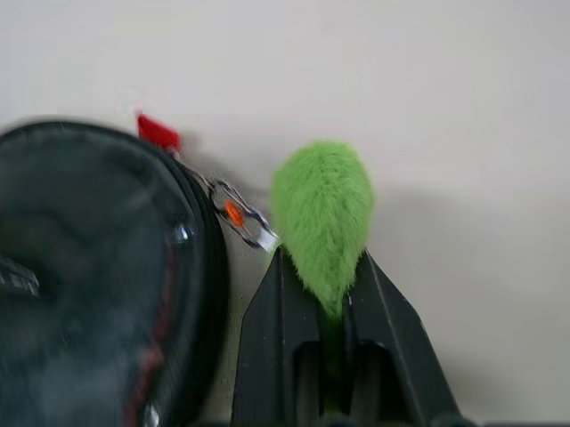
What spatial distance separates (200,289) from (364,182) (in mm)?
69

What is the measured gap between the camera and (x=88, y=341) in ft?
0.38

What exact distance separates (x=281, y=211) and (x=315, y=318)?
0.090ft

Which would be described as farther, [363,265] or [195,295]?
[195,295]

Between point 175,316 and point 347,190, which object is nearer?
point 347,190

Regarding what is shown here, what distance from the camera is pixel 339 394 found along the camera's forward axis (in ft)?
0.22

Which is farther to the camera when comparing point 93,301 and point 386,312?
point 93,301

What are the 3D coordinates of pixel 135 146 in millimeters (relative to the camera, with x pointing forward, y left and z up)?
(148, 61, 28)

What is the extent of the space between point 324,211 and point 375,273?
16 millimetres

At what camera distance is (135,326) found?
116 mm

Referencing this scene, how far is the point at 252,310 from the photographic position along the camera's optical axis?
66 mm

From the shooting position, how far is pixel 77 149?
0.15m

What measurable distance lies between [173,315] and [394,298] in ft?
0.25

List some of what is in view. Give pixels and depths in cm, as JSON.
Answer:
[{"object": "fuzzy green ball charm", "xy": [321, 213], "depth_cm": 7.1}]

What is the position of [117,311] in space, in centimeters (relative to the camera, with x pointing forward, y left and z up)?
(11.9, 5.6, -3.4)

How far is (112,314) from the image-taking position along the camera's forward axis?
4.69 inches

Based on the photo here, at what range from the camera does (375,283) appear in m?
0.07

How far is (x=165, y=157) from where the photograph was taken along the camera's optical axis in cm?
14.4
